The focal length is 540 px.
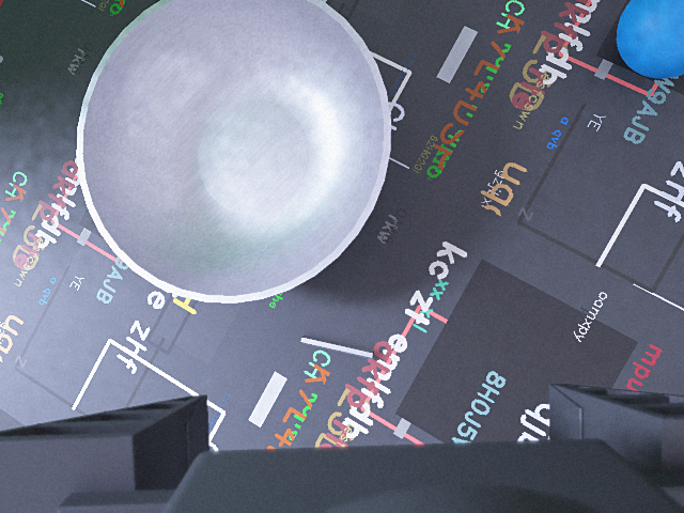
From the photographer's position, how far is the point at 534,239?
0.814ft

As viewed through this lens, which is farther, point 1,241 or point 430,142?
point 1,241

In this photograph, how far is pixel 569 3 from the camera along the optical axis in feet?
0.821

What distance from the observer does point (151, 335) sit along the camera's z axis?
275 millimetres

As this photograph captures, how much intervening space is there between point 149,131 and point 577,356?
23.0 centimetres

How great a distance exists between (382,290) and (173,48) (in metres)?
0.152

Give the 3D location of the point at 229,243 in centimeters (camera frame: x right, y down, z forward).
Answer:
(-5.5, -0.7, 26.2)

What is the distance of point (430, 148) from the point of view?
257 mm

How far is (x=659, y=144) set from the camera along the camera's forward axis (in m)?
0.241

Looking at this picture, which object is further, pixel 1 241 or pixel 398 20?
pixel 1 241

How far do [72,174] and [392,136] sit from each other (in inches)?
6.74

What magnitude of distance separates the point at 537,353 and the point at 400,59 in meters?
0.154

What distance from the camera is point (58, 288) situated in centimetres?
28.5

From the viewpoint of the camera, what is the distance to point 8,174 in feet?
0.959

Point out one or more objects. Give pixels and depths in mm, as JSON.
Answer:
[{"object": "bowl", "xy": [233, 144], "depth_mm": 269}, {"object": "ball", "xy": [653, 37], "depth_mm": 212}]

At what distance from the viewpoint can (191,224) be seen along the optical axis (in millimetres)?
265

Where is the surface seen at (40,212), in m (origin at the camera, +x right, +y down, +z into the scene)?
(-0.162, -0.024, 0.288)

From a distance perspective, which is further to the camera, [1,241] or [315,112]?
[1,241]
